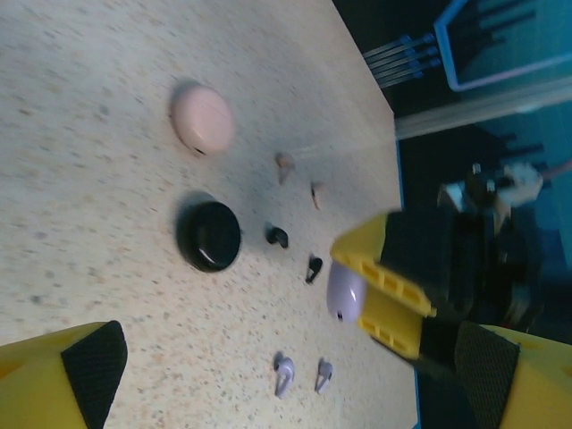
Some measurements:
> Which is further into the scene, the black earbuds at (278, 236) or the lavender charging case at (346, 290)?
The black earbuds
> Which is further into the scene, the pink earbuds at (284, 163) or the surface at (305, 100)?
The surface at (305, 100)
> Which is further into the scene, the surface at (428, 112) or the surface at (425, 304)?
The surface at (428, 112)
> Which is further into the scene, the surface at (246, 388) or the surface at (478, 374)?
The surface at (246, 388)
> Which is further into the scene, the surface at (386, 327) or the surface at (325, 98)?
The surface at (325, 98)
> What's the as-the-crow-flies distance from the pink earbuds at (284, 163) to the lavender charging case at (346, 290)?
7.2 in
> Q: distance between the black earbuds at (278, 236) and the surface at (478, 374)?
9.4 in
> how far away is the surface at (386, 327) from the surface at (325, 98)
14.1 in
